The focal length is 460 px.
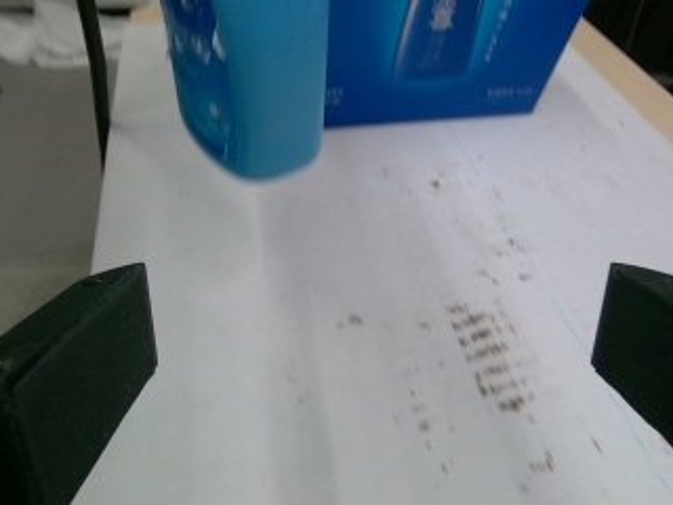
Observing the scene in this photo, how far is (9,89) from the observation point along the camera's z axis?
155.1 cm

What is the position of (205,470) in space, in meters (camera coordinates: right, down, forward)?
(-0.066, 0.110, 0.229)

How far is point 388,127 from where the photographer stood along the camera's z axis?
412mm

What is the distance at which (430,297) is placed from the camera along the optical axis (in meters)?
0.302

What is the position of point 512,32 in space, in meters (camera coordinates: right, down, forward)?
(0.140, -0.176, 0.364)

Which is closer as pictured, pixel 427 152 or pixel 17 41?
pixel 427 152

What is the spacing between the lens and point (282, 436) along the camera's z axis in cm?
24.1

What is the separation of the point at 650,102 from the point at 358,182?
339mm

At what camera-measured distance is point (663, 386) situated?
7.8cm

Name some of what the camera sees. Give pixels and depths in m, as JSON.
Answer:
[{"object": "box", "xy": [455, 57], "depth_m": 0.372}, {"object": "sheet", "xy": [308, 316], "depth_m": 0.287}]

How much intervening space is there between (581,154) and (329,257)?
0.257 m

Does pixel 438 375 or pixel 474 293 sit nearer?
pixel 438 375

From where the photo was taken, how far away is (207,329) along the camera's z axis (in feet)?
0.908

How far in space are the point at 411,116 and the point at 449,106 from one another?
0.035 meters

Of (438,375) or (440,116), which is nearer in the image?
(438,375)

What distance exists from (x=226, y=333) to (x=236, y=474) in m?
0.080

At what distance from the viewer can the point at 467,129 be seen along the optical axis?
1.373 feet

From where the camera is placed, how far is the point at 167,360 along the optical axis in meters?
0.262
